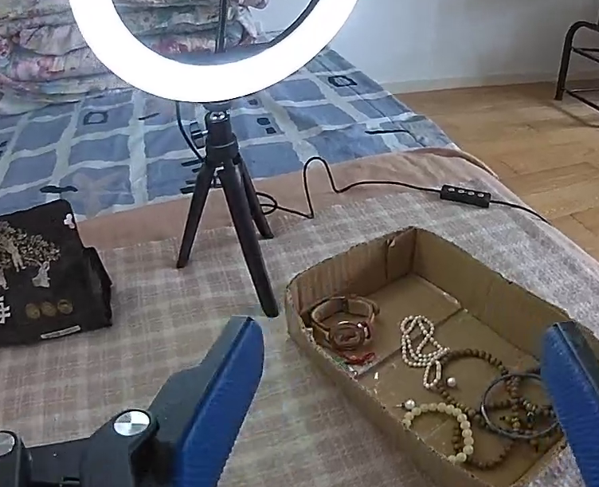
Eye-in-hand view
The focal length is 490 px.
Which is the closer of the two, the spot at pixel (404, 202) or the spot at pixel (526, 453)? Return JSON.

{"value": "spot at pixel (526, 453)"}

Give me the depth of the spot at pixel (513, 180). Use cm. Return JSON.

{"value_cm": 132.3}

Checking: how far is the spot at pixel (256, 475) from the spot at pixel (404, 202) (cm)? Return JSON.

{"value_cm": 41.9}

How far does the spot at pixel (256, 475) lie from the point of view of this shot (cm)? Return JSON.

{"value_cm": 35.2}

what is the distance from camera to the spot at pixel (283, 109) minus the distance to the spot at pixel (201, 343)
Use cm. Return JSON.

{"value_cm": 50.7}

